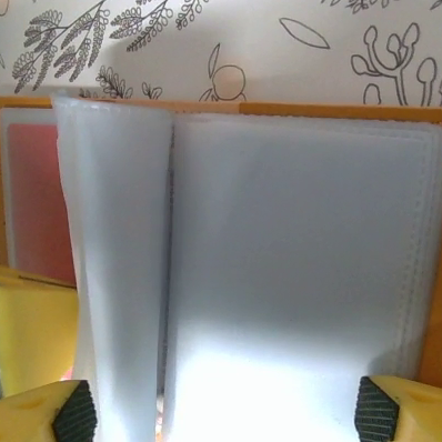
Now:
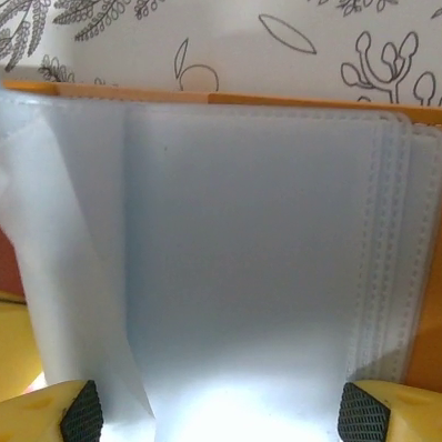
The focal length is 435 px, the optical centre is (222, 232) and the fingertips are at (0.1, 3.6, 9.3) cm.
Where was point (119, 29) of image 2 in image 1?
[163, 39]
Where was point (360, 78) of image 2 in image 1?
[368, 67]
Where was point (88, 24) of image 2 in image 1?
[137, 37]
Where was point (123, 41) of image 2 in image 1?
[166, 49]
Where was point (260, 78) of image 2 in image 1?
[281, 73]
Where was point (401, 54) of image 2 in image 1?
[404, 44]
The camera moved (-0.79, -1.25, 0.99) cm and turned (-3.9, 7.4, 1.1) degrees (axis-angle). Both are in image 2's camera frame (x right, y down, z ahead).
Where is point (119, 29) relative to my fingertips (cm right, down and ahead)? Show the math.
In image 1: (163, 39)
Lens distortion: small
Corrected for the turn = (163, 39) rotated by (3.9, -7.4, -1.1) degrees = (97, -2)
Disparity in y = -2 - 29 = -31 px
Pixels from centre = -2 - 232 = -234 px
Depth = (focal length × move down - pixels from centre × move ahead) / disparity = (435 × (-1.25) - (-234) × 0.99) / (-31) = (-543.75 - (-231.66)) / (-31) = -312.09 / (-31) = 10.1 cm
Right of the camera = (x - centre x) × depth / focal length = (119 - 222) × 10.1 / 435 = -2.4 cm
Down from the camera = (y - centre y) × depth / focal length = (29 - 232) × 10.1 / 435 = -4.7 cm
Offset = (right, down, depth) - fingertips = (-2.4, -4.7, 10.1) - (0.1, 3.6, 9.3) = (-2.5, -8.3, 0.8) cm
Would closing now pinch that exact spot? no
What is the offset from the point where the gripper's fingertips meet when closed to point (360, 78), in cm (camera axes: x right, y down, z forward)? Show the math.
In image 1: (368, 67)
Lens distortion: small
Corrected for the turn = (368, 67) rotated by (3.9, -7.4, -1.1) degrees = (308, 36)
Disparity in x = 308 - 360 = -52 px
Pixels from centre = 308 - 222 = 86 px
Depth = (focal length × move right - pixels from centre × move ahead) / disparity = (435 × (-0.79) - 86 × 0.99) / (-52) = (-343.65 - 85.14) / (-52) = -428.79 / (-52) = 8.2 cm
Right of the camera = (x - centre x) × depth / focal length = (360 - 222) × 8.2 / 435 = 2.6 cm
Down from the camera = (y - centre y) × depth / focal length = (78 - 232) × 8.2 / 435 = -2.9 cm
Offset = (right, down, depth) - fingertips = (2.6, -2.9, 8.2) - (0.1, 3.6, 9.3) = (2.5, -6.5, -1.1) cm
Would closing now pinch that exact spot? no
